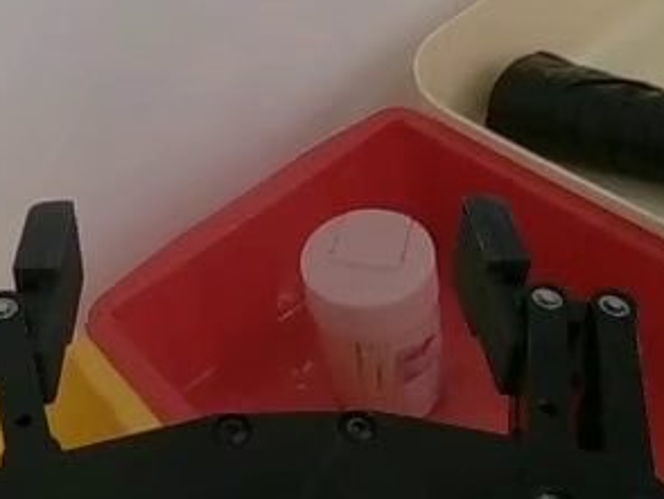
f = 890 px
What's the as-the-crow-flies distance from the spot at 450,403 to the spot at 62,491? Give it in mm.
About 273 mm.

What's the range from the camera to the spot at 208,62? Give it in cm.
About 38.1 cm from the camera.

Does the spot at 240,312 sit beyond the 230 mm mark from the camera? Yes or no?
yes

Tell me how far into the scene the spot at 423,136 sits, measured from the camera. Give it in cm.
39.6 cm, roughly.

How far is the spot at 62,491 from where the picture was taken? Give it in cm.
Maybe 11.1 cm.

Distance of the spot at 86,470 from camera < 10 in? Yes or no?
yes

